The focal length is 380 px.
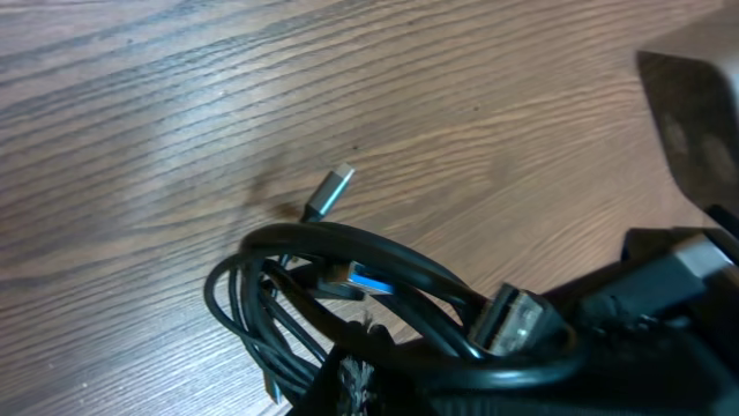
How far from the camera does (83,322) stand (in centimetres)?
22.2

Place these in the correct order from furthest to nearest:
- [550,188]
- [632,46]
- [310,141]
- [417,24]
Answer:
[632,46]
[550,188]
[417,24]
[310,141]

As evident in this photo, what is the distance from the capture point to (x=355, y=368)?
72 millimetres

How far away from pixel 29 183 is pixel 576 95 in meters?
0.494

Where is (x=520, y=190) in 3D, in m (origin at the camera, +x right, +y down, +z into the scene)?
(0.162, -0.020, 0.407)

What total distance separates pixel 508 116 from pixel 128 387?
0.388m

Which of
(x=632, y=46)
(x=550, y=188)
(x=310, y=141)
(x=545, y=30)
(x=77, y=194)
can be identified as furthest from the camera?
(x=632, y=46)

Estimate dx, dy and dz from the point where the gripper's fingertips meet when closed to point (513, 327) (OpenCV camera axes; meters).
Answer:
(0.039, -0.002, 0.003)

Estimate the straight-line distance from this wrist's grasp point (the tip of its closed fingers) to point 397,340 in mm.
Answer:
275

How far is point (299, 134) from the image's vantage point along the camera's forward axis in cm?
27.0

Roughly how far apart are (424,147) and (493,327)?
0.806 feet

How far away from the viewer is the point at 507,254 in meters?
0.416

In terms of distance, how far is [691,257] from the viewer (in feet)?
0.322

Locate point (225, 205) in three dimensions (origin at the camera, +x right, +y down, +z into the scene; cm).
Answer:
(-9.8, -0.2, 25.2)

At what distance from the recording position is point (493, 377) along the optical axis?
88mm

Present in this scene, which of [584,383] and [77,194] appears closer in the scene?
[584,383]

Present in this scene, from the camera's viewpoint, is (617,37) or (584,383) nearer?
(584,383)

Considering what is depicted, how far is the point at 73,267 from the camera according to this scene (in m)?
0.215

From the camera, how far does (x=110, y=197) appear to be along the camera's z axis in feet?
0.715

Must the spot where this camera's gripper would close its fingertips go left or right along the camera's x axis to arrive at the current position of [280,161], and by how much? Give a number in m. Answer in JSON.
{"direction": "left", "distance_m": 0.063}

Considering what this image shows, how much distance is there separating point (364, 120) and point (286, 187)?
0.081 meters

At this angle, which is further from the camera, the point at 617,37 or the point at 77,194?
the point at 617,37

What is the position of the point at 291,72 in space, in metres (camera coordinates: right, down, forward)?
(-0.055, -0.094, 0.259)

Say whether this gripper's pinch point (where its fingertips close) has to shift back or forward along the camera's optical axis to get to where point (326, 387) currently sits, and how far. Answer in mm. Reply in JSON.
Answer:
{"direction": "back", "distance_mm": 33}

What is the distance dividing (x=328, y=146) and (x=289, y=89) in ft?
0.161

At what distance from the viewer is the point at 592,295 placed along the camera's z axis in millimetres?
97

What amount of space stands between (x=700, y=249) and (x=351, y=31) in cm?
24.8
